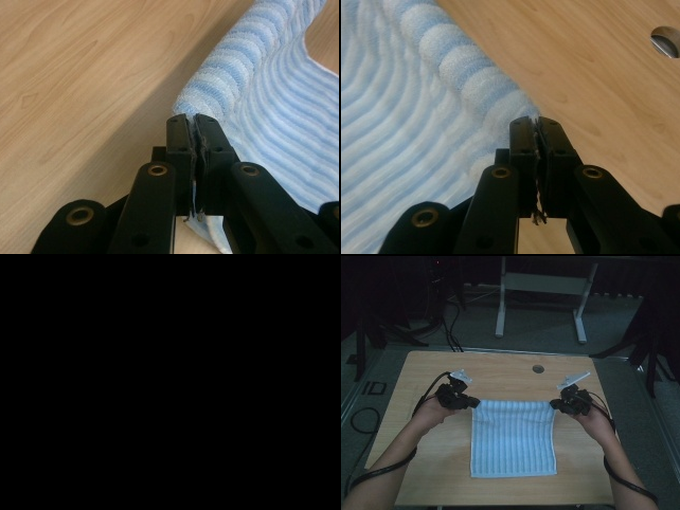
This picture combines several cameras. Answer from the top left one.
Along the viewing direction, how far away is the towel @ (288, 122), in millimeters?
267mm
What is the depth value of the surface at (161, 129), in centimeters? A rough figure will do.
24cm
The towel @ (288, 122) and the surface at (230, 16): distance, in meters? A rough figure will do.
0.17m
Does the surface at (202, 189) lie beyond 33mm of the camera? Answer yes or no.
yes
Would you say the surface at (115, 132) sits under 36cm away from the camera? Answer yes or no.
yes
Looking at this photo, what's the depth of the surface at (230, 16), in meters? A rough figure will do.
0.32m
